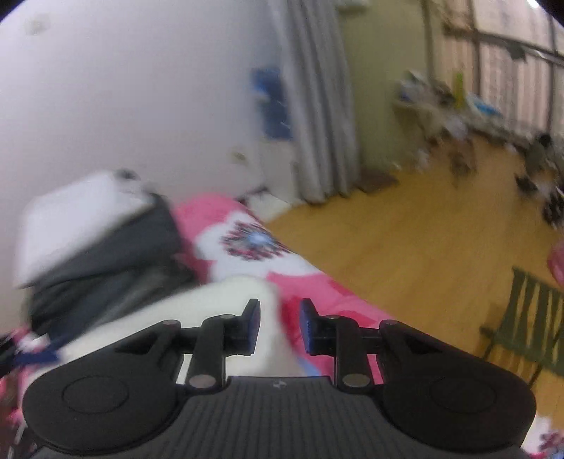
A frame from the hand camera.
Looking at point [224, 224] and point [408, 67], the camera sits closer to point [224, 224].
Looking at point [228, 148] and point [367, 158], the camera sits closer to point [228, 148].
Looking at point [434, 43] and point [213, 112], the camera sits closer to point [213, 112].
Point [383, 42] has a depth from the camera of 101.7 centimetres.
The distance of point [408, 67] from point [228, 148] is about 118.2 centimetres.
